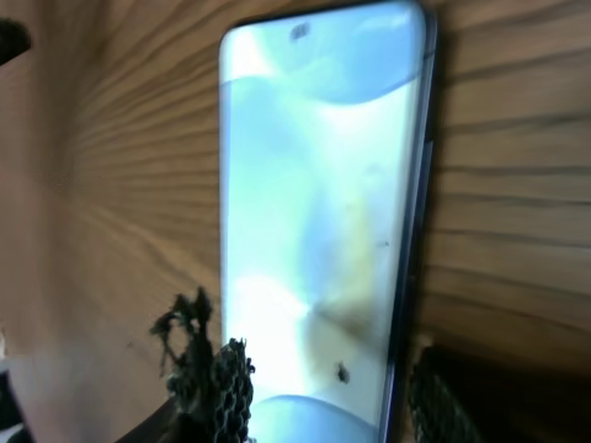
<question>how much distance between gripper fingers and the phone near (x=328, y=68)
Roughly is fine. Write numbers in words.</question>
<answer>Seven centimetres.</answer>
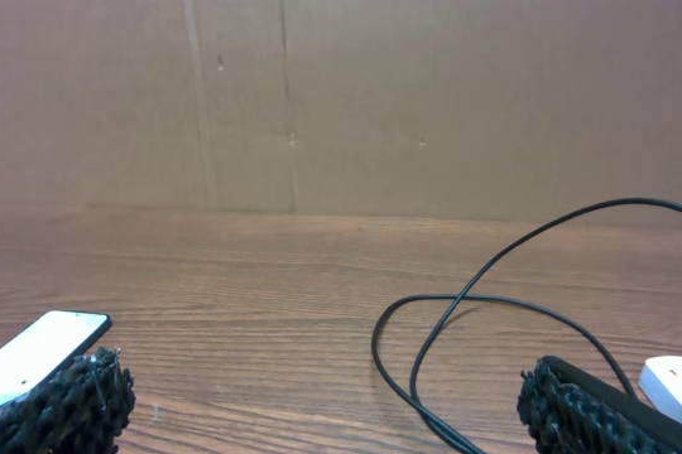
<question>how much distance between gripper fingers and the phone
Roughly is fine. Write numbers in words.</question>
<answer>Thirty-eight centimetres.</answer>
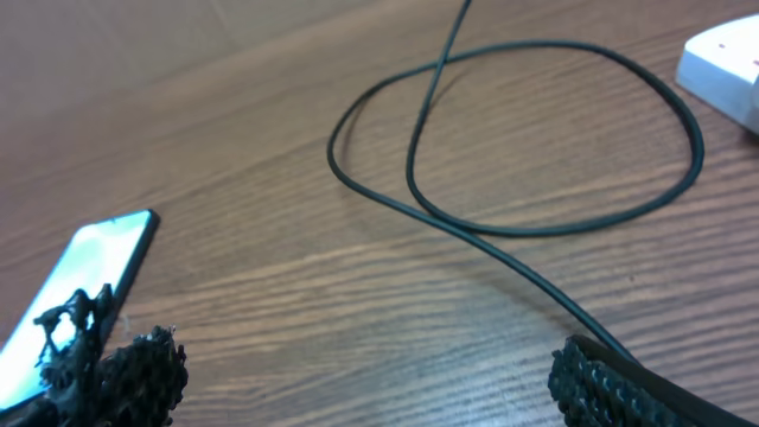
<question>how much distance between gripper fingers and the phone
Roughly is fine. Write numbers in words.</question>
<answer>Twenty-seven centimetres.</answer>
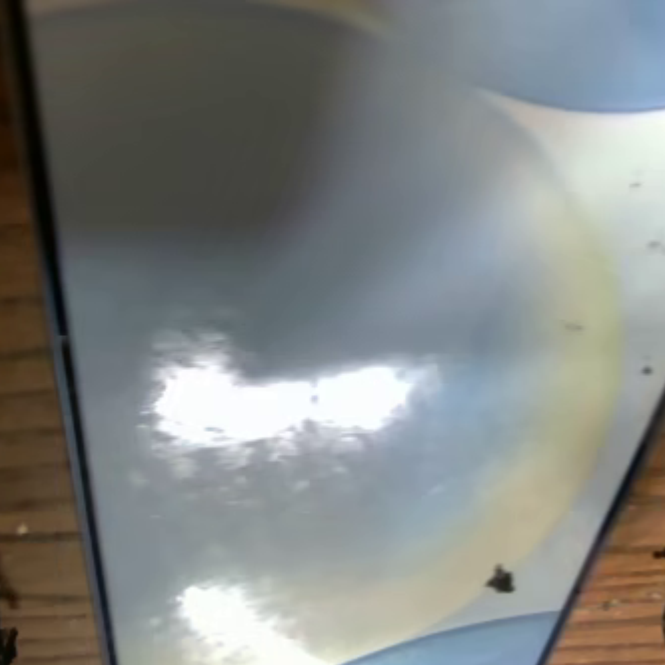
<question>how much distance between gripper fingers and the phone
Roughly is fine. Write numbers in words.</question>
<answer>Six centimetres.</answer>
